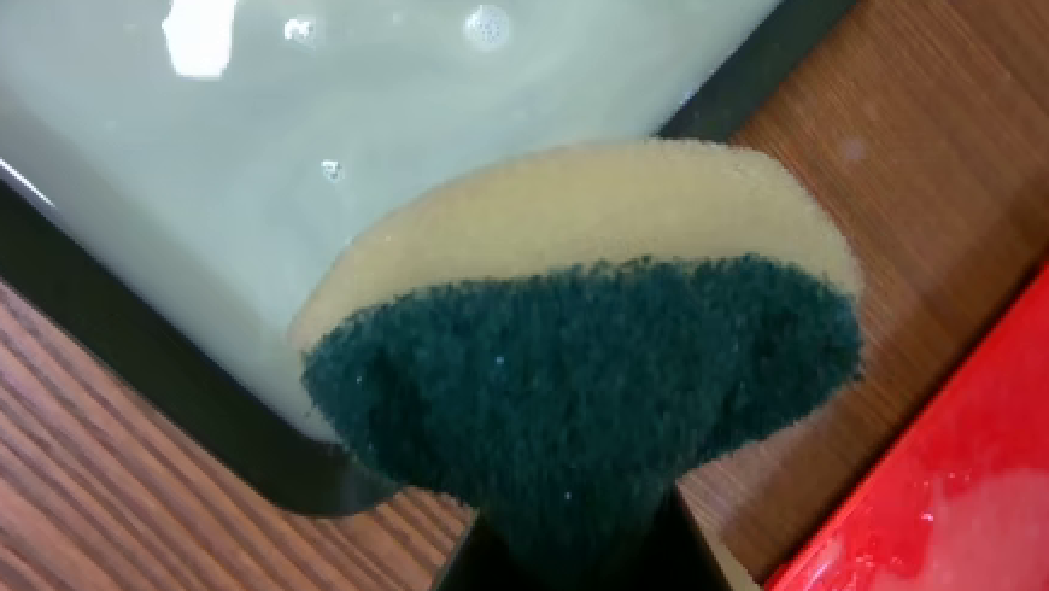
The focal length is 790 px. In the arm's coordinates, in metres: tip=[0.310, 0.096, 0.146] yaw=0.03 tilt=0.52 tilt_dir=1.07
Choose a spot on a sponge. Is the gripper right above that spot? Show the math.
Sponge: at (582, 324)
Where the gripper would land: (444, 311)
Error right in the image: about -0.008 m (measured parallel to the ground, though from here the point appears right of the landing spot)
Error up in the image: about 0.025 m
Image right, in the arm's axes = (cos(yaw), sin(yaw)) = (cos(0.03), sin(0.03)) = (1.000, 0.030)
Image up, in the arm's axes = (-sin(yaw), cos(yaw)) = (-0.030, 1.000)
Move = error right * image right + error up * image up = -0.008 * (1.000, 0.030) + 0.025 * (-0.030, 1.000) = (-0.009, 0.025) m
Target = tip + move = (0.310, 0.096) + (-0.009, 0.025) = (0.301, 0.121) m
Distance to move = sqrt((-0.009)^2 + 0.025^2) = 0.027 m
Lined up (within 0.02 m)? 0.027 >= 0.02, so no
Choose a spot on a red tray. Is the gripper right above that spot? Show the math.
Red tray: at (989, 541)
Where the gripper would land: (444, 311)
Error right in the image: about 0.216 m
Error up in the image: about -0.100 m
Image right, in the arm's axes = (cos(yaw), sin(yaw)) = (cos(0.03), sin(0.03)) = (1.000, 0.030)
Image up, in the arm's axes = (-sin(yaw), cos(yaw)) = (-0.030, 1.000)
Move = error right * image right + error up * image up = 0.216 * (1.000, 0.030) + (-0.100) * (-0.030, 1.000) = (0.219, -0.094) m
Target = tip + move = (0.310, 0.096) + (0.219, -0.094) = (0.529, 0.002) m
Distance to move = sqrt(0.219^2 + (-0.094)^2) = 0.238 m
Lined up (within 0.02 m)? 0.238 >= 0.02, so no
